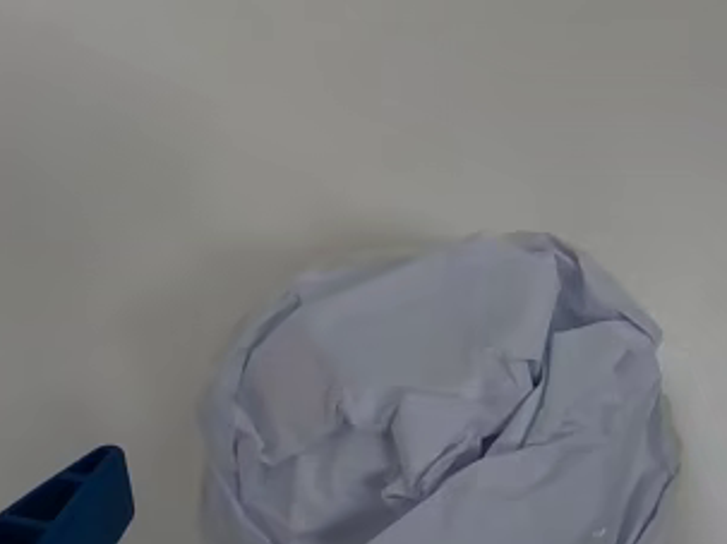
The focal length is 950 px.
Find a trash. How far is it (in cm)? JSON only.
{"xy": [461, 478], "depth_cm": 10.8}
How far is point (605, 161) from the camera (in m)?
0.19
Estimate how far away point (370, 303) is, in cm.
12.4
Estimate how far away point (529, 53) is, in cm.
19.7
